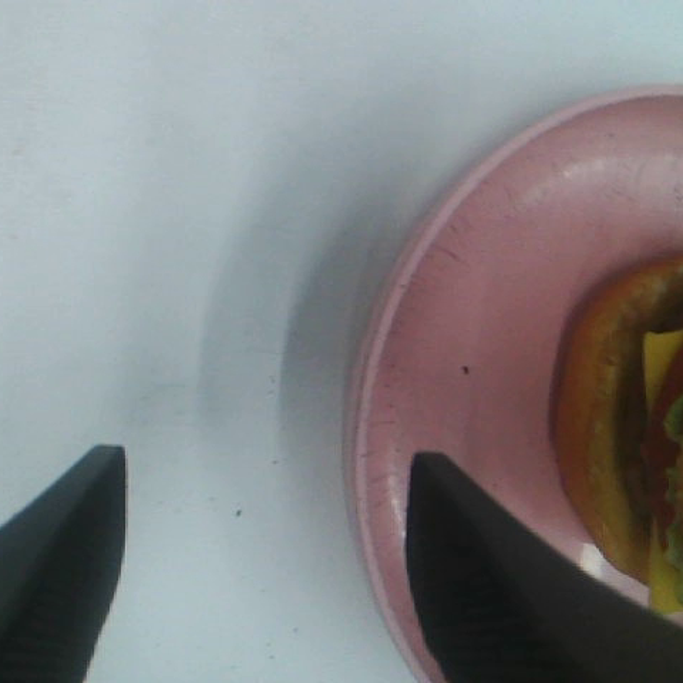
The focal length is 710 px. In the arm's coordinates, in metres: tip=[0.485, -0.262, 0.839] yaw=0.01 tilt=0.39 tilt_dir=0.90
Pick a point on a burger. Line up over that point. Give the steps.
Burger: at (660, 443)
Where the gripper would land: (202, 414)
Offset right in the image ≈ 0.107 m
Offset up in the image ≈ -0.003 m
Image right, in the arm's axes = (cos(yaw), sin(yaw)) = (cos(0.01), sin(0.01)) = (1.000, 0.010)
Image up, in the arm's axes = (-sin(yaw), cos(yaw)) = (-0.010, 1.000)
Move = offset right × image right + offset up × image up = 0.107 × (1.000, 0.010) + (-0.003) × (-0.010, 1.000) = (0.107, -0.002) m
New position = tip + move = (0.485, -0.262) + (0.107, -0.002) = (0.592, -0.264) m
Distance to move = √(0.107² + (-0.002)²) = 0.107 m
Lined up to begin with (within 0.02 m)? 0.107 ≥ 0.02, so no
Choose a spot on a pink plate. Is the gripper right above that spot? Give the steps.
Pink plate: at (461, 327)
Where the gripper would land: (202, 414)
Offset right in the image ≈ 0.072 m
Offset up in the image ≈ 0.023 m
Image right, in the arm's axes = (cos(yaw), sin(yaw)) = (cos(0.01), sin(0.01)) = (1.000, 0.010)
Image up, in the arm's axes = (-sin(yaw), cos(yaw)) = (-0.010, 1.000)
Move = offset right × image right + offset up × image up = 0.072 × (1.000, 0.010) + 0.023 × (-0.010, 1.000) = (0.072, 0.024) m
New position = tip + move = (0.485, -0.262) + (0.072, 0.024) = (0.557, -0.238) m
Distance to move = √(0.072² + 0.024²) = 0.076 m
Lined up (within 0.02 m)? 0.076 ≥ 0.02, so no
